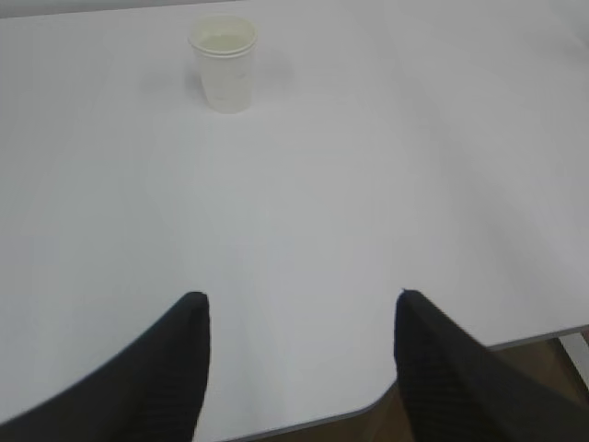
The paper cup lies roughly 40 centimeters from the fingertips.
